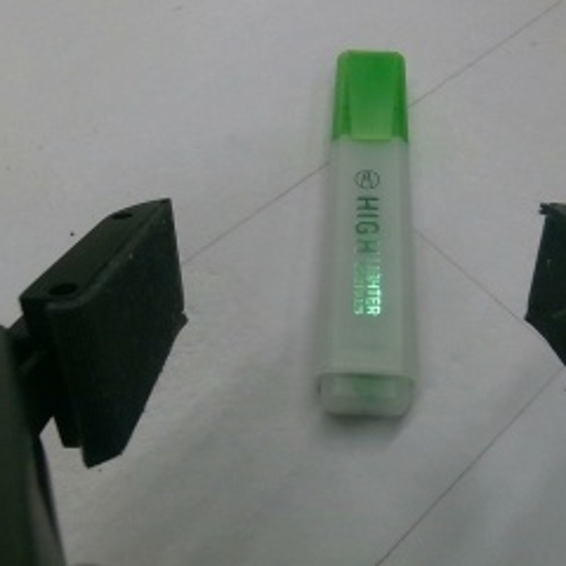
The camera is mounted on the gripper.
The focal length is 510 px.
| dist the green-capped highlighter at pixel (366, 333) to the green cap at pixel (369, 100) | 0.08 m |
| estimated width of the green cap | 0.02 m |
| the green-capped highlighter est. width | 0.02 m |
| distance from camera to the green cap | 0.16 m |
